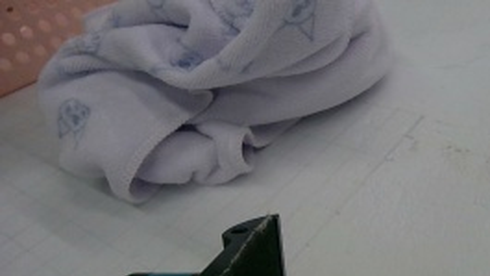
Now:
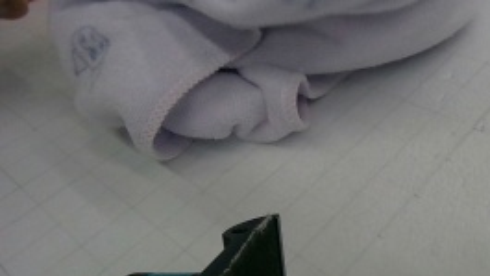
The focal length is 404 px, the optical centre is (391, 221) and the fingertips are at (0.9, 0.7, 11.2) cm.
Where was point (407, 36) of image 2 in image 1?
[329, 89]
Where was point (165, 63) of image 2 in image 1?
[138, 124]
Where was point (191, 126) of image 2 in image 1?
[159, 174]
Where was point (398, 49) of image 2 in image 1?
[323, 100]
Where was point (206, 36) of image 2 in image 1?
[169, 100]
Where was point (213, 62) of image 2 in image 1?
[176, 120]
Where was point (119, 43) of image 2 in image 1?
[99, 110]
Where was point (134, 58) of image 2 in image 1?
[112, 121]
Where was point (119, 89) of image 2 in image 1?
[100, 146]
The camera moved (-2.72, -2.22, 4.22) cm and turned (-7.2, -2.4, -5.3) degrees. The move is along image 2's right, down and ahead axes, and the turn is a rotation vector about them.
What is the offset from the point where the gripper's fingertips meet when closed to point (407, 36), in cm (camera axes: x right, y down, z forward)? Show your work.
Same point in image 1: (329, 89)
Lens distortion: small
Corrected for the turn = (329, 89) rotated by (7.2, 2.4, 5.3) degrees = (359, 26)
Disparity in x = 359 - 407 = -48 px
Pixels from centre = 359 - 391 = -32 px
Depth = (focal length * move right - pixels from centre * move ahead) / disparity = (404 * (-2.72) - (-32) * 4.22) / (-48) = (-1098.88 - (-135.04)) / (-48) = -963.84 / (-48) = 20.1 cm
Right of the camera = (x - centre x) * depth / focal length = (407 - 391) * 20.1 / 404 = 0.8 cm
Down from the camera = (y - centre y) * depth / focal length = (36 - 221) * 20.1 / 404 = -9.2 cm
Offset = (right, down, depth) - fingertips = (0.8, -9.2, 20.1) - (0.9, 0.7, 11.2) = (-0.1, -9.9, 8.9) cm
Between the fingers? no
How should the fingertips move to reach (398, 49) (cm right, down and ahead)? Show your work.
Same point in image 1: (323, 100)
Lens distortion: small
Corrected for the turn = (323, 100) rotated by (7.2, 2.4, 5.3) degrees = (352, 38)
Disparity in x = 352 - 398 = -46 px
Pixels from centre = 352 - 391 = -39 px
Depth = (focal length * move right - pixels from centre * move ahead) / disparity = (404 * (-2.72) - (-39) * 4.22) / (-46) = (-1098.88 - (-164.58)) / (-46) = -934.3 / (-46) = 20.3 cm
Right of the camera = (x - centre x) * depth / focal length = (398 - 391) * 20.3 / 404 = 0.4 cm
Down from the camera = (y - centre y) * depth / focal length = (49 - 221) * 20.3 / 404 = -8.6 cm
Offset = (right, down, depth) - fingertips = (0.4, -8.6, 20.3) - (0.9, 0.7, 11.2) = (-0.5, -9.3, 9.1) cm
Between the fingers? no
